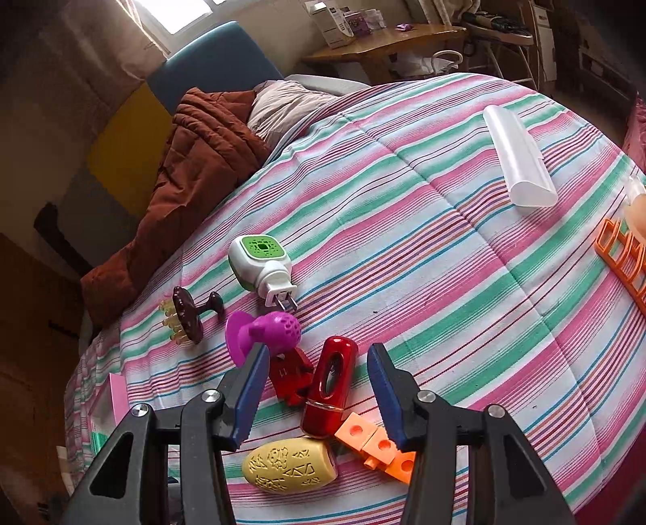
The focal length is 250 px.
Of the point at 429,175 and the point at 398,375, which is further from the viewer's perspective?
the point at 429,175

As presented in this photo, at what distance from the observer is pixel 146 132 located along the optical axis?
1.911 ft

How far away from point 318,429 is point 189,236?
355 mm

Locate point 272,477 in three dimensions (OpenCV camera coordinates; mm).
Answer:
(-31, 134, 128)

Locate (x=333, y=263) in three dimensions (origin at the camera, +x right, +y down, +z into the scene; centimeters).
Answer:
(1.4, -1.6, 22.0)

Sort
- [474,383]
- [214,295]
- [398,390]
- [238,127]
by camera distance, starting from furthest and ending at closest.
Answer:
1. [238,127]
2. [214,295]
3. [474,383]
4. [398,390]

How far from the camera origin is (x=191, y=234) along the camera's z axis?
36.6cm

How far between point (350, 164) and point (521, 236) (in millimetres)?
208

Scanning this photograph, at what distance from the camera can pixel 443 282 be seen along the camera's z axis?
17.0 cm

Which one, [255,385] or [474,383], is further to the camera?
[474,383]

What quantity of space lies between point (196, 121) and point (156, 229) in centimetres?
22.7

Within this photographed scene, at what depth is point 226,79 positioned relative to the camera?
571mm

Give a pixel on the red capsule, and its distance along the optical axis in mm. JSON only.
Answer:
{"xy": [330, 390], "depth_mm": 151}

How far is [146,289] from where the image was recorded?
0.368 metres

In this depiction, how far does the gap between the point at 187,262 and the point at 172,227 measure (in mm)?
68

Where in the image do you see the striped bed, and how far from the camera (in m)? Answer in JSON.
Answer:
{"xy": [444, 283], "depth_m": 0.169}

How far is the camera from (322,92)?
1.530 ft

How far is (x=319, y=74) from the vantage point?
0.795m

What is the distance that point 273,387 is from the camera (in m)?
0.192
